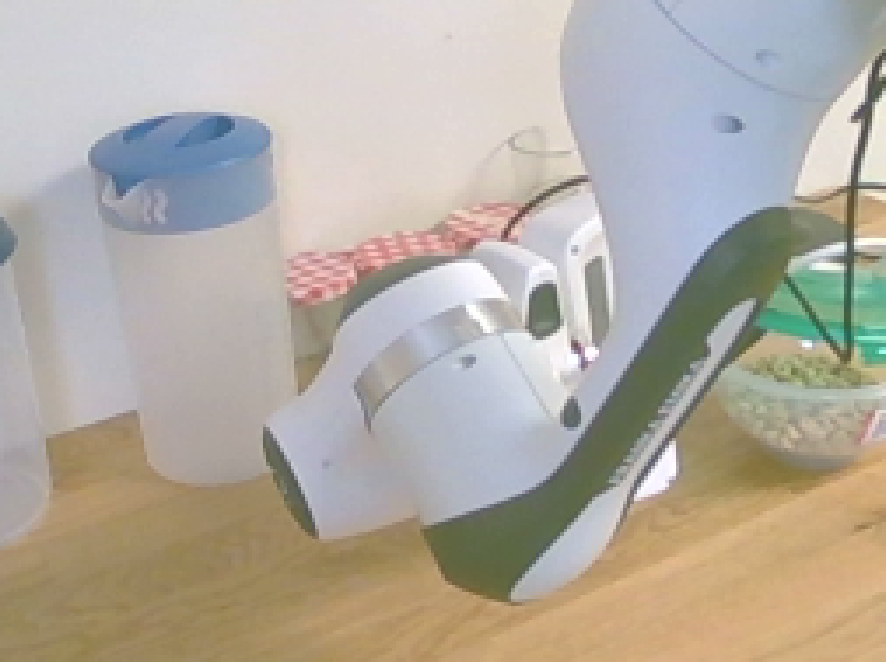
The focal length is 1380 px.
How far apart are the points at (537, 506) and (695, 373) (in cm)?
10.3
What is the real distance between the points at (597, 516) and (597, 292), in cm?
20.8
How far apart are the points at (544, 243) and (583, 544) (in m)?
0.212
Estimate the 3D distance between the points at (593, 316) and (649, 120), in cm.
31.3
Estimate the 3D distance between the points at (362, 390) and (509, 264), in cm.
13.9
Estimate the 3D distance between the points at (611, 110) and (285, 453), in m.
0.293
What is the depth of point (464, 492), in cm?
64.9
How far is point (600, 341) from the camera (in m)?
0.825
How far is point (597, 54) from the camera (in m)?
0.524
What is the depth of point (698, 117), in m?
0.509
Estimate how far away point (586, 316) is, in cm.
81.5
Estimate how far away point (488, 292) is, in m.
0.690
